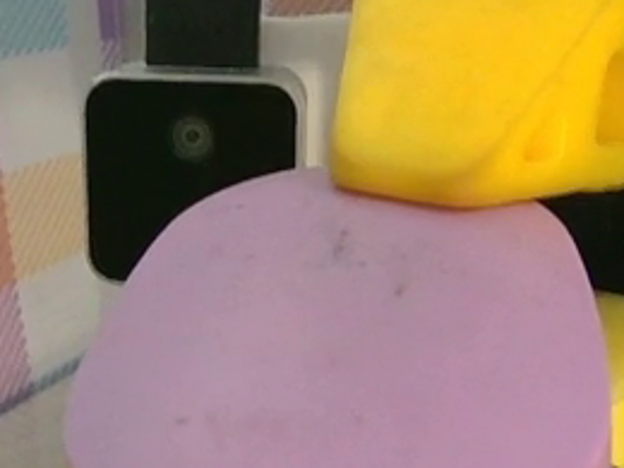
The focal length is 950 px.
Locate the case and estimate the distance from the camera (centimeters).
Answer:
[334, 428], 6.2 centimeters

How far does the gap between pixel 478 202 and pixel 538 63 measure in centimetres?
1.5

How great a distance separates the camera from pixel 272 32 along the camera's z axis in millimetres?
184

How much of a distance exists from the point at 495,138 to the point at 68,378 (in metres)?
0.730

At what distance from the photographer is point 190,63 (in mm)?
182

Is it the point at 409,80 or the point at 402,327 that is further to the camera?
the point at 409,80

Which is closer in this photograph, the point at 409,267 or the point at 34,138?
the point at 409,267

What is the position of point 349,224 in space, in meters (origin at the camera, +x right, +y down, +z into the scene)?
(0.003, -0.001, 0.082)

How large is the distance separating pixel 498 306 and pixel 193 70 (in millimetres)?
117

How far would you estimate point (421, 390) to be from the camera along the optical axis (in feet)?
0.212

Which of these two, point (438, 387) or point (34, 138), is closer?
point (438, 387)

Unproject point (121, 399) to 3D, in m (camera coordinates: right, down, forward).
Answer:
(-0.013, 0.011, 0.067)

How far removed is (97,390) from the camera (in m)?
0.068

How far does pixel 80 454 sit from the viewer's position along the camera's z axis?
0.064 m

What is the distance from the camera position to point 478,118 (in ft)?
0.281

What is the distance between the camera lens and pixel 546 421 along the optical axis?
0.207 ft

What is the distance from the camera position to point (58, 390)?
75.2 cm
